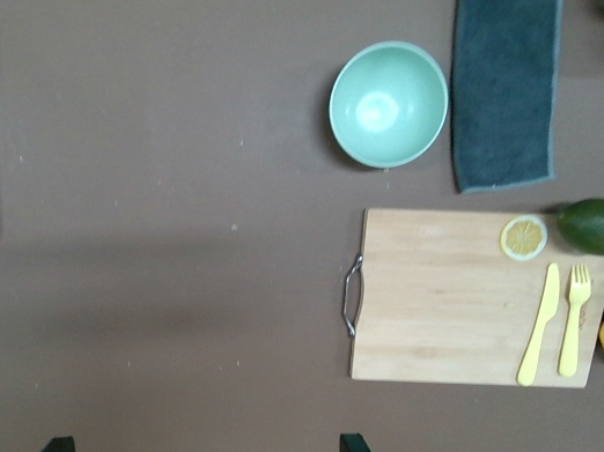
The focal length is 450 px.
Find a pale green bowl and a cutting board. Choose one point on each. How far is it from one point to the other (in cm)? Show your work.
Pale green bowl: at (389, 101), depth ≈ 54.0 cm
Cutting board: at (448, 305), depth ≈ 60.1 cm
Gap in the image plane ≈ 27.1 cm
Depth gap = 60.1 − 54.0 = 6.1 cm
Straight-line distance = √(gap in the image plane² + depth gap²) = √(27.1² + 6.1²) = 27.8 cm
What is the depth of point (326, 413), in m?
0.655
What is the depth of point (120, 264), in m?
0.613
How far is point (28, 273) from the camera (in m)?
0.620
